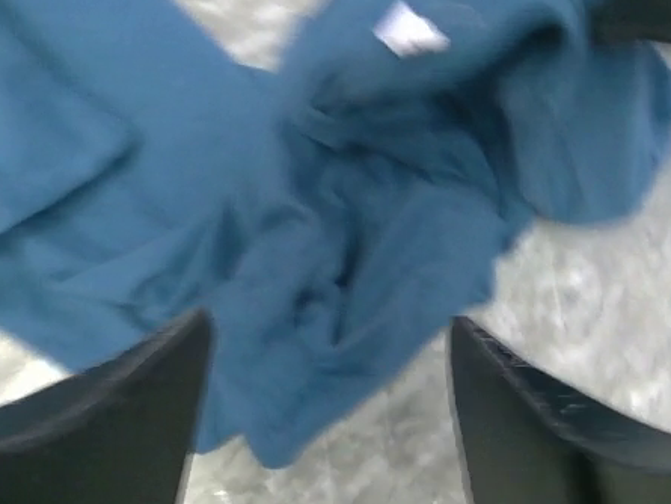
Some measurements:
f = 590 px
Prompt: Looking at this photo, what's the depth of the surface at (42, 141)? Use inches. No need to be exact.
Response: 12 inches

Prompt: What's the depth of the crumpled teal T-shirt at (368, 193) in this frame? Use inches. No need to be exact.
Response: 13 inches

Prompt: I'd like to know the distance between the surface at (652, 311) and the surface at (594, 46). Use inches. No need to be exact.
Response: 8 inches

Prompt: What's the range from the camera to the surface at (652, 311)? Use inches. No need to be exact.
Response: 14 inches

